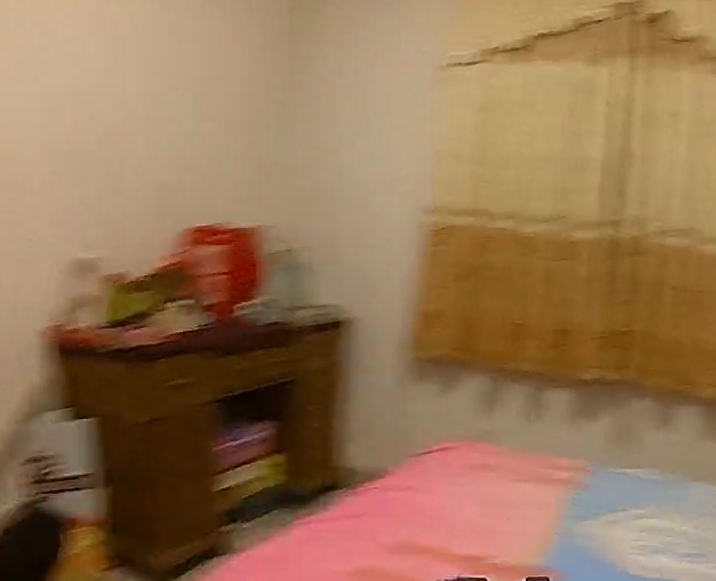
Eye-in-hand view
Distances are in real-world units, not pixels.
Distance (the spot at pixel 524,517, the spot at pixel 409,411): 1.47 meters
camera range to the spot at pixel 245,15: 2.57 meters
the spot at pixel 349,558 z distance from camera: 0.83 meters
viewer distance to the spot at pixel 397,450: 2.49 meters
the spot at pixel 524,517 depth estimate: 1.00 meters
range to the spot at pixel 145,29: 2.12 meters
